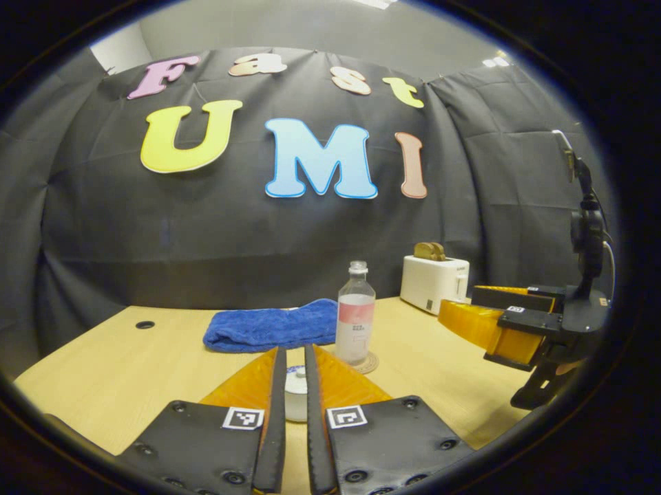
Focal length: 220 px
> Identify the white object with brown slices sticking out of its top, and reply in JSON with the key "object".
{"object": "toaster"}
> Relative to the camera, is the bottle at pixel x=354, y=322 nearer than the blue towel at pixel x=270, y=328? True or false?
true
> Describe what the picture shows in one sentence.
A gripper with orange and black fingers faces a wooden table holding a folded blue towel, a clear bottle and a white toaster, with a second gripper at the right and colorful letters on a black curtain behind.
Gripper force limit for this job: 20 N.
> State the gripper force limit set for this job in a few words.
20 N
